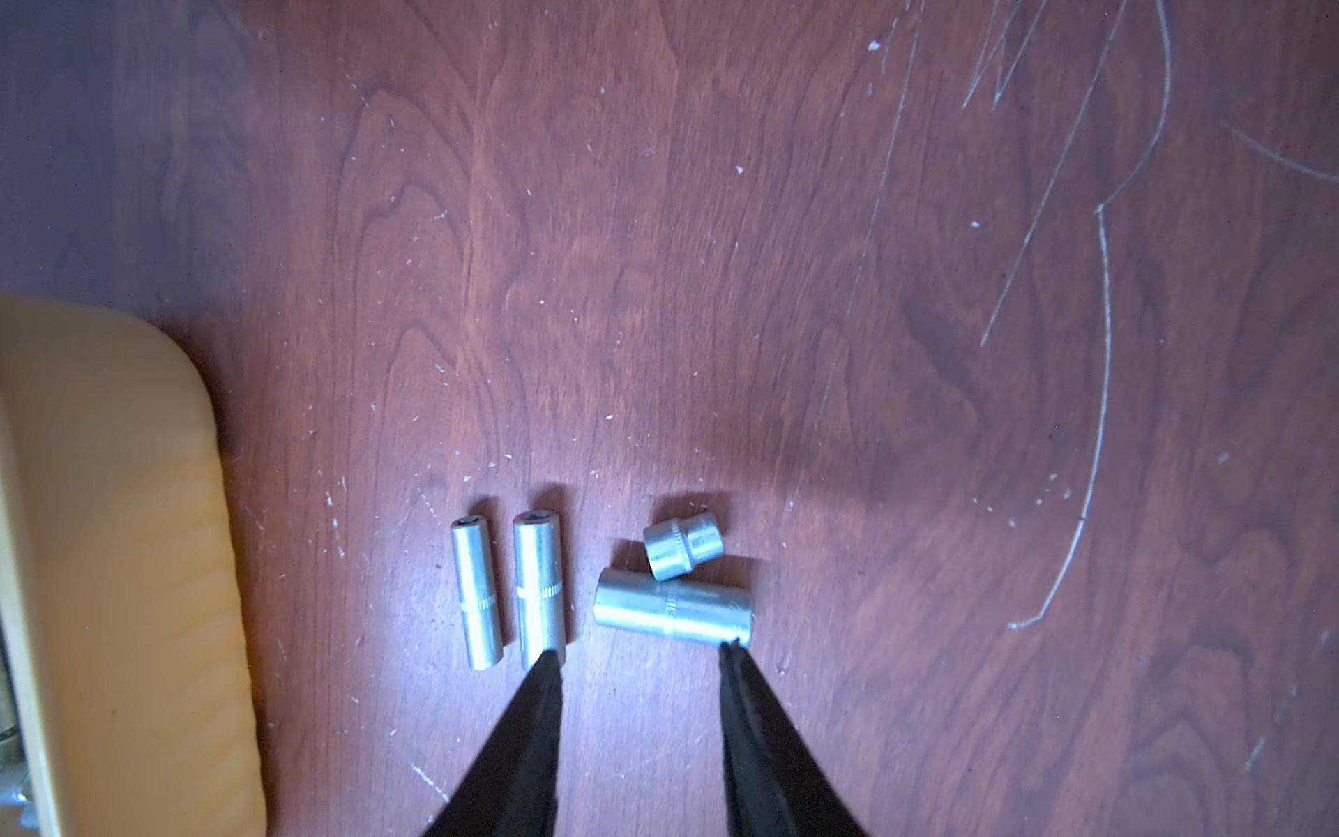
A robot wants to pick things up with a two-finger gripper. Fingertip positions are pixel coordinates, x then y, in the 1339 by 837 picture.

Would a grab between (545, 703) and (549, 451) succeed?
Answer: Yes

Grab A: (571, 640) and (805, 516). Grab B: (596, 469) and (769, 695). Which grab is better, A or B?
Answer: B

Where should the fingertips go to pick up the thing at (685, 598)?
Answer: [[674, 656], [681, 472]]

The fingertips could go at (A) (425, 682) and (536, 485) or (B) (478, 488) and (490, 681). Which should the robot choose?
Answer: B

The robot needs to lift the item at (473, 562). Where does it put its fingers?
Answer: [[473, 476], [494, 692]]

